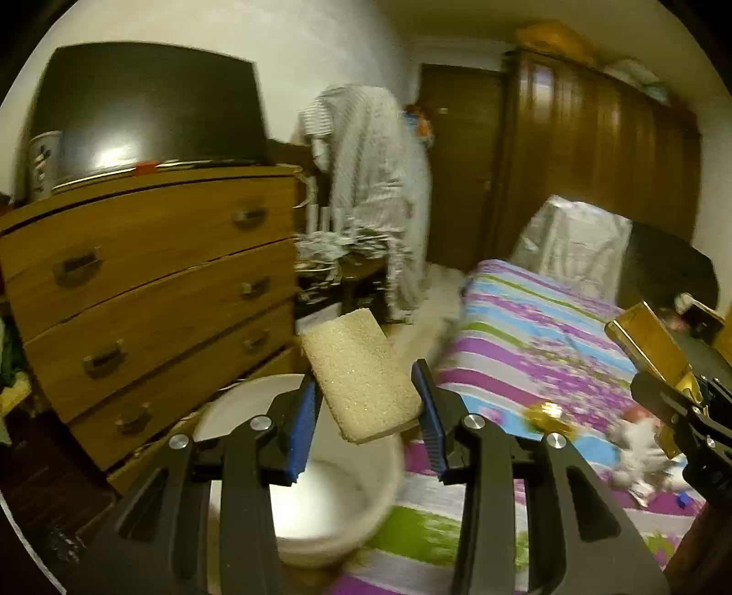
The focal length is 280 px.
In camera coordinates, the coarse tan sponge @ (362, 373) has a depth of 3.9 inches.
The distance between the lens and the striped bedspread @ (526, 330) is 26.4 inches.
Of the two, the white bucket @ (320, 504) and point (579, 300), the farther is point (579, 300).
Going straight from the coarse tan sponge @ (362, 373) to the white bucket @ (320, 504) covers 15.1 inches.
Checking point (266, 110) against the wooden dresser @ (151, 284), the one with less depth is the wooden dresser @ (151, 284).
